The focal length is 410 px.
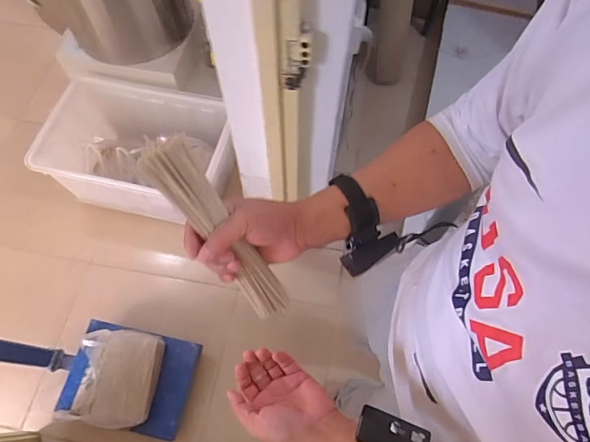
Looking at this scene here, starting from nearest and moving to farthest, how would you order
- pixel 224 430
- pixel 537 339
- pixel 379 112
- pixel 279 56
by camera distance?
1. pixel 537 339
2. pixel 279 56
3. pixel 224 430
4. pixel 379 112

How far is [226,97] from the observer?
1050 millimetres

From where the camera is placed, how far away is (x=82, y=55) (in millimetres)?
1597

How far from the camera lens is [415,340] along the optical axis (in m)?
0.49

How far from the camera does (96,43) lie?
156.9 cm

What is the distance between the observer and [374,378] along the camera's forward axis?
1.45 meters

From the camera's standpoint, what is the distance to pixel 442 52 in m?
1.91

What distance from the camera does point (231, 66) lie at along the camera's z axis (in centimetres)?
98.4

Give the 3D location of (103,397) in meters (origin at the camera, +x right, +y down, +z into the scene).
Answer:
(-0.555, 0.511, 1.177)

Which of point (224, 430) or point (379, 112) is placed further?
point (379, 112)

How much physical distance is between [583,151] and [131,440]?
1562 mm

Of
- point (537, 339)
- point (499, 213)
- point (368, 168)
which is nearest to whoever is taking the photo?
point (537, 339)

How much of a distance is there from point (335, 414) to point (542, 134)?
35.3cm

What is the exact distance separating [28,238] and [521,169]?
1.94m

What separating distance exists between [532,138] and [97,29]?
5.396 ft

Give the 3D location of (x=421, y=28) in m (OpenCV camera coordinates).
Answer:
(0.686, -1.048, 2.209)

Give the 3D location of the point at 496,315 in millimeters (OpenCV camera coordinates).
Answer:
(163, 76, 328)

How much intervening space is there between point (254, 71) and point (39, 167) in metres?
0.91

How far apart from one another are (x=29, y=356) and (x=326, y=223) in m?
1.23

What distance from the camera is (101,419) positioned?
1.15m

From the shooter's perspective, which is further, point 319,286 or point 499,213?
point 319,286

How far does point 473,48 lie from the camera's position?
190.3 cm
